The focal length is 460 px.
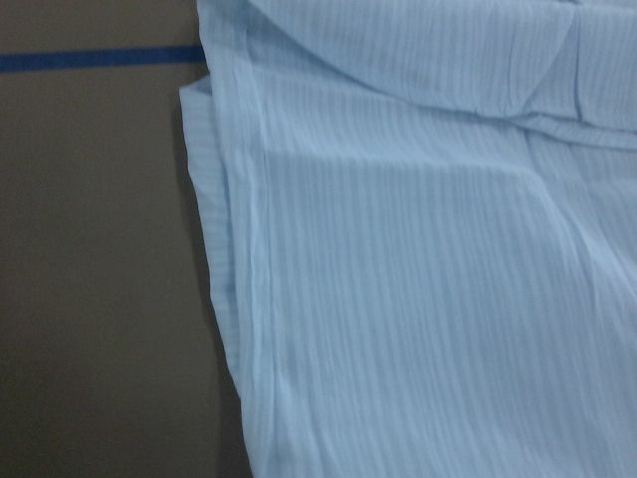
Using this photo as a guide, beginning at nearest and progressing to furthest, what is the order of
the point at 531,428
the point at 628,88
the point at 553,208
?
the point at 531,428 < the point at 553,208 < the point at 628,88

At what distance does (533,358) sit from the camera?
0.677 feet

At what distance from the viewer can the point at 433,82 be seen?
23.2 cm

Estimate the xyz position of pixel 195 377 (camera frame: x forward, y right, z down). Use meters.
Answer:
(0.183, -0.049, 0.054)

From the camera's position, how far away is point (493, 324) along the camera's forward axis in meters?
0.207

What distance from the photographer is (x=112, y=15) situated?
221 mm

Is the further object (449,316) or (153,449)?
(449,316)

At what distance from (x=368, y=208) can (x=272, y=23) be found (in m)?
0.100

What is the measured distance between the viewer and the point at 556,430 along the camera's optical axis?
0.654 ft

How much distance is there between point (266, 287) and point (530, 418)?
12.7cm

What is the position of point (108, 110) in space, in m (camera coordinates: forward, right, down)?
(0.207, -0.094, -0.059)

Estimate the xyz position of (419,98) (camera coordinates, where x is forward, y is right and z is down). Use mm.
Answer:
(231, 50, -72)

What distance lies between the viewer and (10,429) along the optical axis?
0.169m

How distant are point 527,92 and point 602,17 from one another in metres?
0.068

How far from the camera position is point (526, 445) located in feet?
0.642

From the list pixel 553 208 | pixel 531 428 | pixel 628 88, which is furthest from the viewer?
pixel 628 88

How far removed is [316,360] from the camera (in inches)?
7.44

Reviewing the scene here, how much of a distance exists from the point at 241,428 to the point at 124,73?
0.164 m

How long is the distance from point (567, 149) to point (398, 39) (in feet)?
0.345

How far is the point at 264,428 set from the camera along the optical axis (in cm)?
17.7

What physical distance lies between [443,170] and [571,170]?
7.3 cm

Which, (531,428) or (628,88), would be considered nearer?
(531,428)

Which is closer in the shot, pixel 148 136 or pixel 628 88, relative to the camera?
pixel 148 136
